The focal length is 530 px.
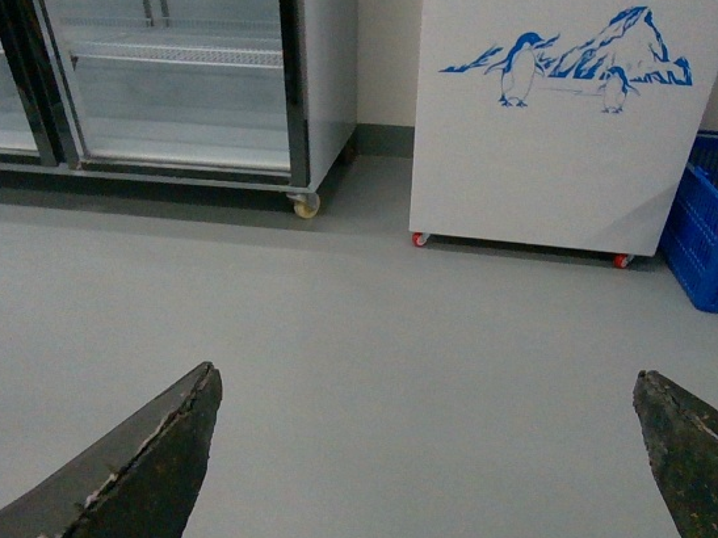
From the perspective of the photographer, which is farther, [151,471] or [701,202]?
[701,202]

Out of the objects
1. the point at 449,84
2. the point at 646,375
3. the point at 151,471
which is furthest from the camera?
the point at 449,84

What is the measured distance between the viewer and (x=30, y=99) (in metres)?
1.07

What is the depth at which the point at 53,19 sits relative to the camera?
3.324 feet

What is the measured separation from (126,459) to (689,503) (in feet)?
0.28

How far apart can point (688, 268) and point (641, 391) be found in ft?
3.46

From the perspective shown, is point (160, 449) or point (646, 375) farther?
point (646, 375)

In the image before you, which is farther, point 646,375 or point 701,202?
point 701,202

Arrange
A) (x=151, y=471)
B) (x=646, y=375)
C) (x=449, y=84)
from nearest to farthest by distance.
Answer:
(x=151, y=471) → (x=646, y=375) → (x=449, y=84)

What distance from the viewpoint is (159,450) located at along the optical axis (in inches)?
3.04

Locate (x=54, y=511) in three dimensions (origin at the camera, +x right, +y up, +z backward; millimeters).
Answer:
(-37, -29, -64)

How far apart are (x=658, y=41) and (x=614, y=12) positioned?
0.281 ft

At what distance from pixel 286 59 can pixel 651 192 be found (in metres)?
0.71

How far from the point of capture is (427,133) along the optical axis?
0.97 m

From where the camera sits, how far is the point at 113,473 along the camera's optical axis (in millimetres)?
70

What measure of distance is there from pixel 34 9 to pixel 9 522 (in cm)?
120.2

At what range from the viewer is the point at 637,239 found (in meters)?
0.98

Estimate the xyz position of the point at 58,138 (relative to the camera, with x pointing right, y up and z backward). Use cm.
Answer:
(-62.4, 27.1, -111.1)

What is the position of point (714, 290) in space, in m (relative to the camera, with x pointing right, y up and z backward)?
(0.652, -0.039, -0.926)

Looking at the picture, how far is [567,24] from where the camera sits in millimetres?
834

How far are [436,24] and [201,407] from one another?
0.92 m

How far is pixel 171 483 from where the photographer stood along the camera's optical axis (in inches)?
3.22

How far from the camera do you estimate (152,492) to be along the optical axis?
76 millimetres
